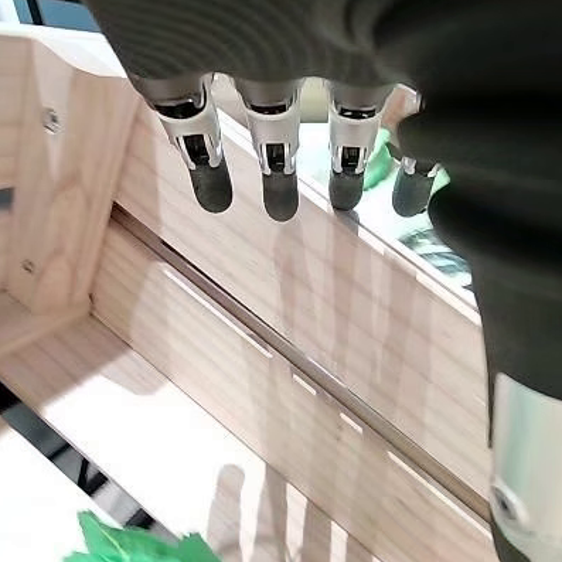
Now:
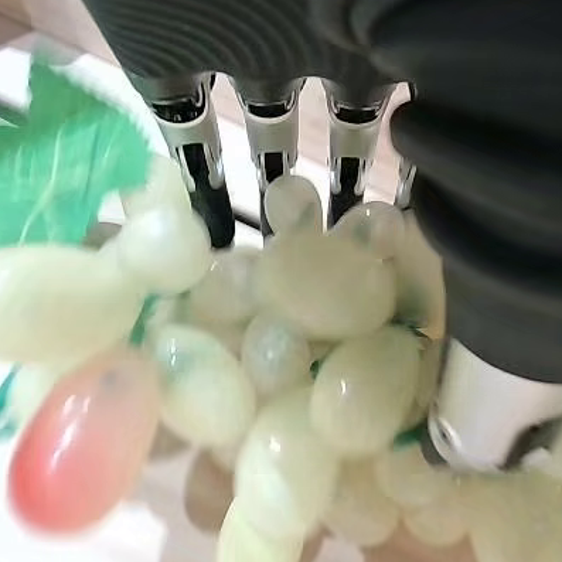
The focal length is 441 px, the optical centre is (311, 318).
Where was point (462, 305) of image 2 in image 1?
on the gripper
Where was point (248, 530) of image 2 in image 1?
out of view
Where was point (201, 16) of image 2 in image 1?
on the gripper
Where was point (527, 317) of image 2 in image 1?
on the gripper
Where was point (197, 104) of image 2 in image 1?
on the gripper
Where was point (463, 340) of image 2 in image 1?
on the gripper
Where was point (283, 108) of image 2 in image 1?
on the gripper
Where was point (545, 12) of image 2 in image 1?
on the gripper
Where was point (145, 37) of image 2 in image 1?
on the gripper
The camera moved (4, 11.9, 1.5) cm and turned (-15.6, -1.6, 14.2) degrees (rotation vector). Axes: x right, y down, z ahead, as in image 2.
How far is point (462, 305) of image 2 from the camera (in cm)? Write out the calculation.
Same point in image 1: it moves with the camera, so can't triangulate
Depth by eye: about 6.8 cm
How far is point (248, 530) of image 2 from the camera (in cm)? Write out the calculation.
Same point in image 1: out of view, so can't triangulate
Depth by eye: about 10.4 cm
